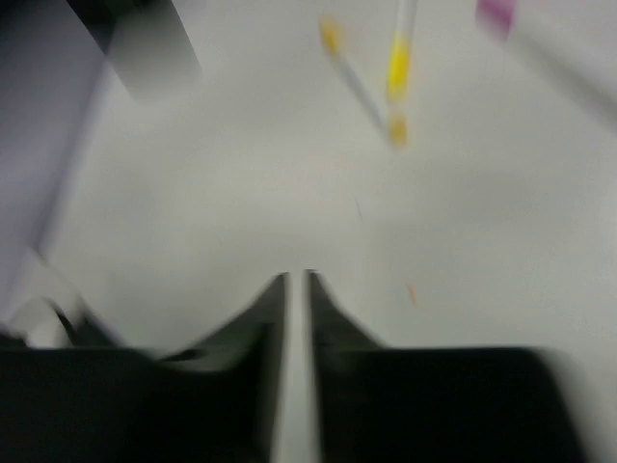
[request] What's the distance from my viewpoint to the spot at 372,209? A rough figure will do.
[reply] roughly 0.24 m
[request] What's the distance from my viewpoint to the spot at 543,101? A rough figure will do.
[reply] roughly 0.20 m
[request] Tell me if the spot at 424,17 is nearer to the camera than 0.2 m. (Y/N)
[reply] N
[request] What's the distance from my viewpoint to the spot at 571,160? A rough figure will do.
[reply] roughly 0.18 m
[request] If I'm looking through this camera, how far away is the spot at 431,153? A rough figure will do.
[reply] roughly 0.22 m
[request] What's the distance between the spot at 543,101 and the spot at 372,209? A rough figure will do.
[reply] roughly 0.11 m
